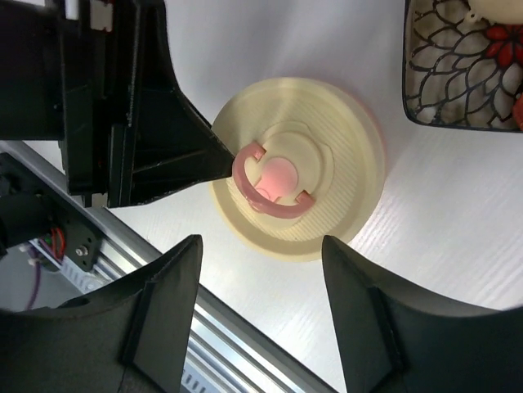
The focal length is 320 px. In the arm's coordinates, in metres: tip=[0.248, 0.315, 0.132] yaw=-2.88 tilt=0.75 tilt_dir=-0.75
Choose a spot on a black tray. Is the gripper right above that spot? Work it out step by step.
Black tray: at (425, 99)
Going straight down, the gripper lands at: (297, 214)
Error right in the image ≈ 0.062 m
Error up in the image ≈ 0.066 m
Image right, in the arm's axes = (cos(yaw), sin(yaw)) = (cos(-2.88), sin(-2.88)) = (-0.966, -0.259)
Image up, in the arm's axes = (-sin(yaw), cos(yaw)) = (0.259, -0.966)
Move = error right × image right + error up × image up = 0.062 × (-0.966, -0.259) + 0.066 × (0.259, -0.966) = (-0.043, -0.080) m
Goal = tip + move = (0.248, 0.315) + (-0.043, -0.080) = (0.205, 0.235) m
Distance to move = √((-0.043)² + (-0.080)²) = 0.091 m
Lined up (within 0.02 m)? 0.091 ≥ 0.02, so no
